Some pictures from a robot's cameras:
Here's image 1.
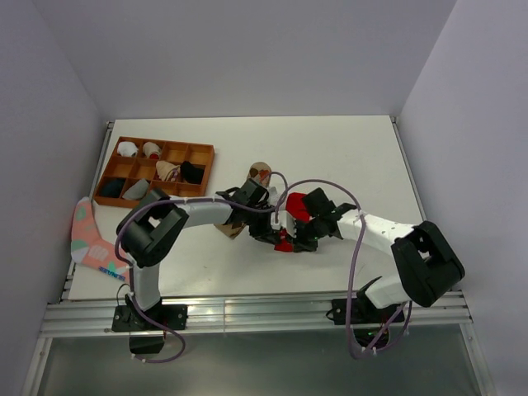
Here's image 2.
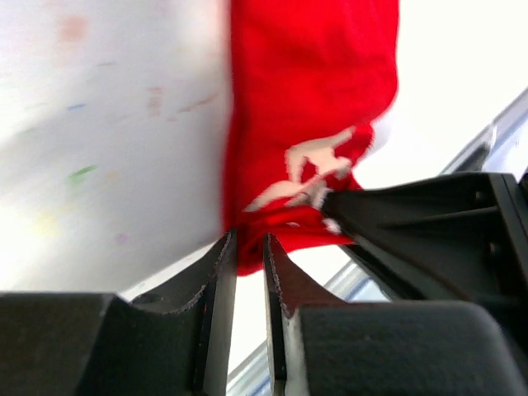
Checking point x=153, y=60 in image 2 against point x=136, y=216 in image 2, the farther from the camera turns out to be point x=136, y=216 in image 2.
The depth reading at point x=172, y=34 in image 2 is 0.090 metres.
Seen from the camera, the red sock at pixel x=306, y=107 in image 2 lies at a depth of 0.125 metres.
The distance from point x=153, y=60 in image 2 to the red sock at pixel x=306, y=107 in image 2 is 0.059 metres.
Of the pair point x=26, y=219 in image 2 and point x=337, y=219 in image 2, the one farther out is point x=337, y=219 in image 2.
